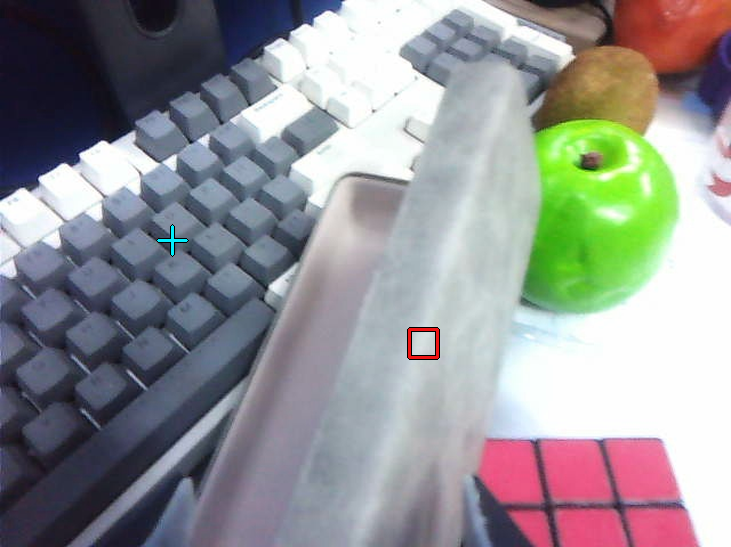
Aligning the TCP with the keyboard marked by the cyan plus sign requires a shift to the left.
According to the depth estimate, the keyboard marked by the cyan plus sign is 8 inches from the camera.
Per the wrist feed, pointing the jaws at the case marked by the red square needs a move up.
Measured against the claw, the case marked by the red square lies right.
